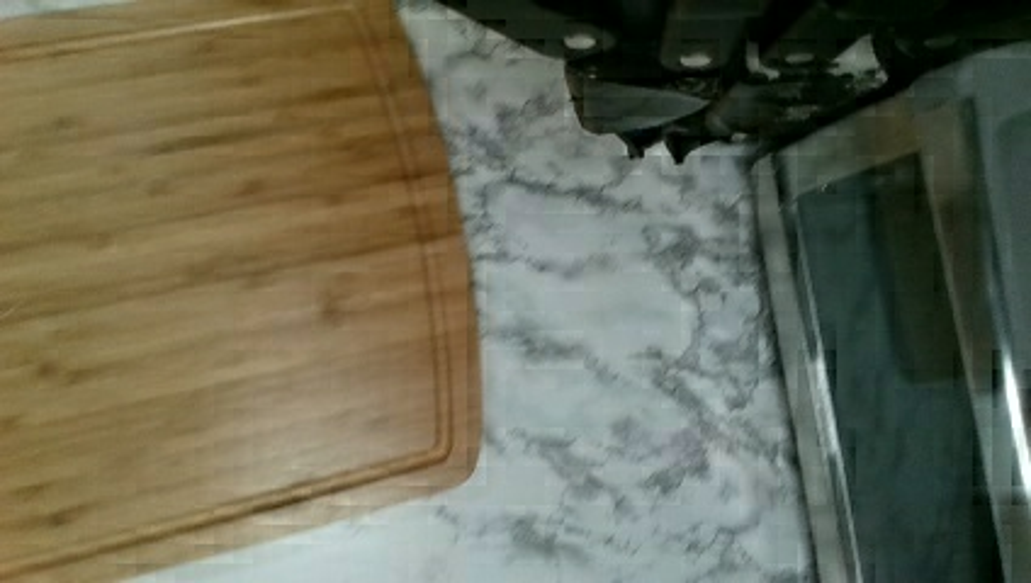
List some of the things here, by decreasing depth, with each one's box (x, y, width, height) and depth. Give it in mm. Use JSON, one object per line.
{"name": "stainless steel stove", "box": [754, 44, 277, 539], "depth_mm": 437}
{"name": "wooden cutting board", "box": [0, 0, 479, 581], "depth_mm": 401}

